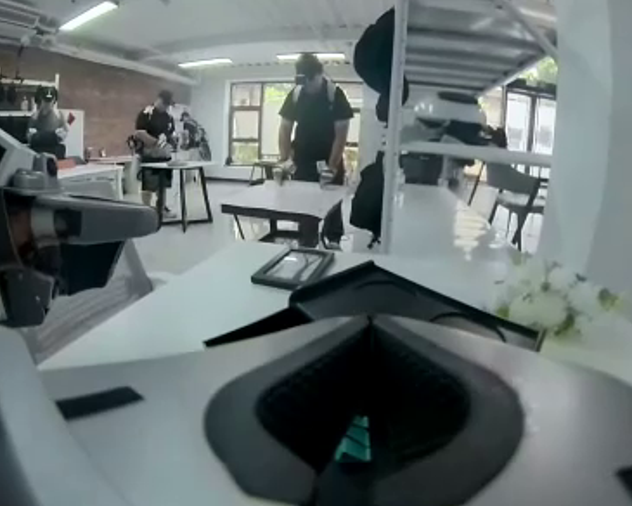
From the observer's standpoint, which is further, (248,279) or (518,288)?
(248,279)

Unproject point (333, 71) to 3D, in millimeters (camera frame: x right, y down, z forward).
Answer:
(179, -3110, 3828)

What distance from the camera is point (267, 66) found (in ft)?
12.651

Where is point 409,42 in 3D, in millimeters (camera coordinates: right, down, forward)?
(337, -814, 752)

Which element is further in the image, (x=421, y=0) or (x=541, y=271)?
(x=421, y=0)

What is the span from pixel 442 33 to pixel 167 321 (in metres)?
1.100

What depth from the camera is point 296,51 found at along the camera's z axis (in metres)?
3.538

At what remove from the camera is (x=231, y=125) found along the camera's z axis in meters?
4.423

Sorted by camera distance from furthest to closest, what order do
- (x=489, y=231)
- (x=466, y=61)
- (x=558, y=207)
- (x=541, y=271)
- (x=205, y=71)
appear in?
1. (x=205, y=71)
2. (x=489, y=231)
3. (x=466, y=61)
4. (x=558, y=207)
5. (x=541, y=271)

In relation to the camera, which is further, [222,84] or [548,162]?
[222,84]

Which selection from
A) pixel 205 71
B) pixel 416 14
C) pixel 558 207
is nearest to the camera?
pixel 558 207

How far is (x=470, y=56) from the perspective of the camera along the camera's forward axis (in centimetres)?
75.9

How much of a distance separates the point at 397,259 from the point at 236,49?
15.576ft

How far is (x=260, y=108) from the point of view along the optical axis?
13.569 feet

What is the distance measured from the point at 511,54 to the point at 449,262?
921 mm

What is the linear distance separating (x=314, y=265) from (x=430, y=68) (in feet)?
3.900

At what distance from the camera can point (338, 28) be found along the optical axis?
119.22 inches

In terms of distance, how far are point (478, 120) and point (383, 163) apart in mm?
436

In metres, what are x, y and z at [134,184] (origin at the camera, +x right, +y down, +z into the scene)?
(-2.904, -0.913, 3.785)

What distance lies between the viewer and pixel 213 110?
14.469 feet

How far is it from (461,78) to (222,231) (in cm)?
278.3

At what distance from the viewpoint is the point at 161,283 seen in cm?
87.3

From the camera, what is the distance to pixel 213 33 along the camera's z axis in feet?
10.938
